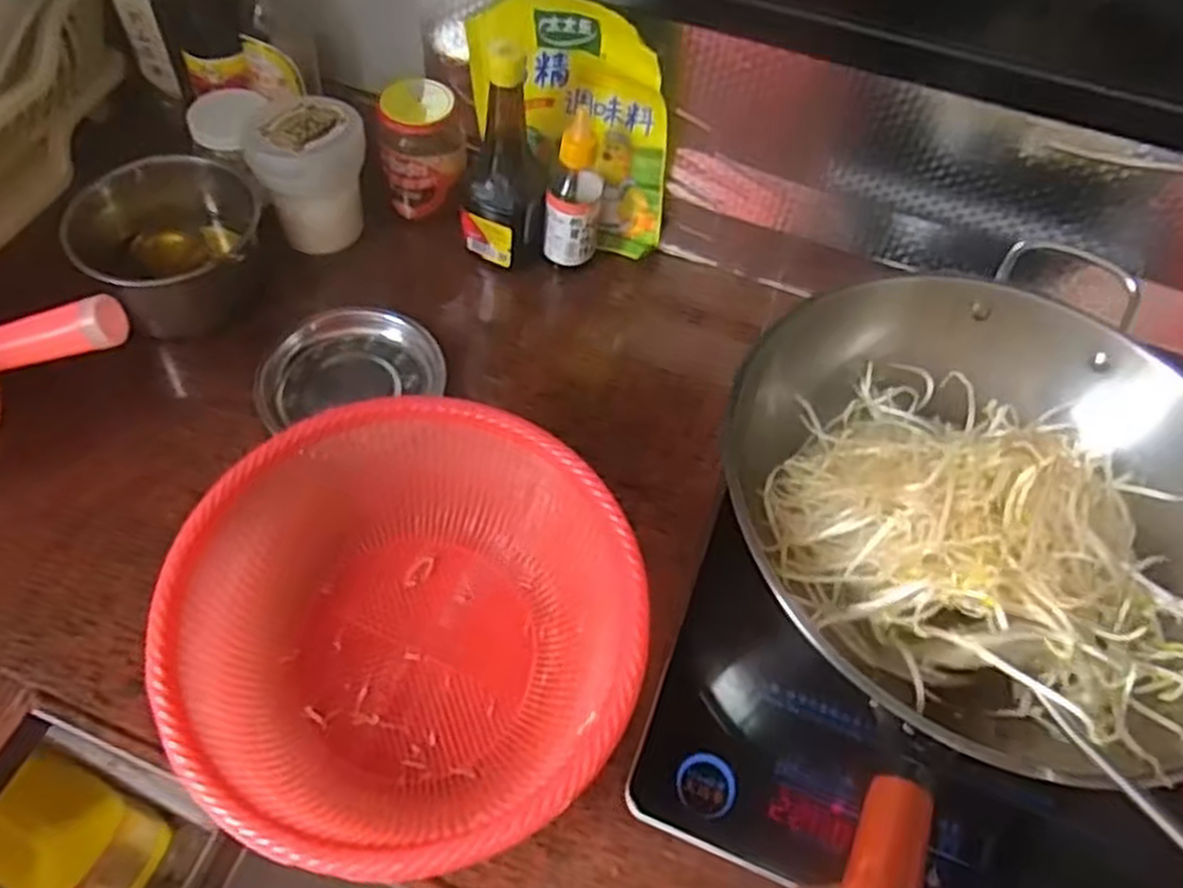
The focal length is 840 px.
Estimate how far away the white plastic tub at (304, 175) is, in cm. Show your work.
Edges: (306, 96), (307, 255)
Real size ≈ 14.6 cm
Size in pixels = √((307 - 306)² + (255 - 96)²) = 159 px
Depth = focal length · real size / size in pixels = 840 · 14.6 / 159 = 77.1 cm
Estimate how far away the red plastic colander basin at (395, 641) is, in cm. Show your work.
Edges: (145, 641), (648, 641)
Real size ≈ 32.4 cm
Size in pixels = 648 - 145 = 503 px
Depth = focal length · real size / size in pixels = 840 · 32.4 / 503 = 54.1 cm
